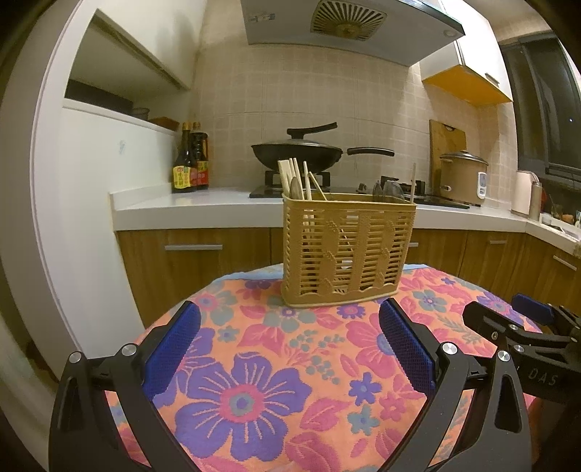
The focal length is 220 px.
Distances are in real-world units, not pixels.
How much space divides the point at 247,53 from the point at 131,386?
1234 millimetres

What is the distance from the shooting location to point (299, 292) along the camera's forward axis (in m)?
0.289

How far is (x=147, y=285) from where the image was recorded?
0.494 m

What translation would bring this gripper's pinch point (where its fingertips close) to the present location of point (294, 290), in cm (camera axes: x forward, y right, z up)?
(15.9, 0.6, -3.1)

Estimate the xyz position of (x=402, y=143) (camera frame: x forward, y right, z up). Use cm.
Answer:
(99.4, 59.4, 51.2)

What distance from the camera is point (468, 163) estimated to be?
28.44 inches

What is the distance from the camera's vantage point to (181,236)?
18.02 inches

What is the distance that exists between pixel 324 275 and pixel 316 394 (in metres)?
0.153

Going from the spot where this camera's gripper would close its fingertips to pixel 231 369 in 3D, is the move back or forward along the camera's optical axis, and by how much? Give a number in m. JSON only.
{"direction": "forward", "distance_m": 0.057}

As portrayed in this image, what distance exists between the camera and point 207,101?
0.859 metres

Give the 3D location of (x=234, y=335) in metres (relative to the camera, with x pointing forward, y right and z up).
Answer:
(0.235, -0.063, -0.108)

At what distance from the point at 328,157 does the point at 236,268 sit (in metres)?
0.436

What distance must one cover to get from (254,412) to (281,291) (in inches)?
7.73

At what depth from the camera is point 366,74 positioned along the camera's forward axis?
869 millimetres

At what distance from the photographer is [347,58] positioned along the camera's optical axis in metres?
0.836

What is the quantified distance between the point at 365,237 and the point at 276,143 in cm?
46.9

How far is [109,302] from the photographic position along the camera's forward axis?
394 millimetres

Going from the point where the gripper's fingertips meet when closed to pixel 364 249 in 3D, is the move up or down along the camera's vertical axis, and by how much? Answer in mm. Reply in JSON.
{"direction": "up", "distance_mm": 24}

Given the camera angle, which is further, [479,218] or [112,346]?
[479,218]

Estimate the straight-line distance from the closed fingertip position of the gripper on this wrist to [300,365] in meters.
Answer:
0.113

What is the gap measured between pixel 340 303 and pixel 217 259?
30.2 cm

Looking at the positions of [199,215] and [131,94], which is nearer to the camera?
[199,215]

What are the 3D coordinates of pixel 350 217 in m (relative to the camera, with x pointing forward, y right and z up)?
(0.260, 0.072, 0.028)

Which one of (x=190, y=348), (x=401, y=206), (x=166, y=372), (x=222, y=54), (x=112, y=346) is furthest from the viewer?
(x=222, y=54)

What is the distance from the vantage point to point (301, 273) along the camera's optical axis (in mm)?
281

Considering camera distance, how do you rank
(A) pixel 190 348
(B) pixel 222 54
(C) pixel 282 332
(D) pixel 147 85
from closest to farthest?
(A) pixel 190 348, (C) pixel 282 332, (D) pixel 147 85, (B) pixel 222 54

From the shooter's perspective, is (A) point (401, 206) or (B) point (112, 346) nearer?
(A) point (401, 206)
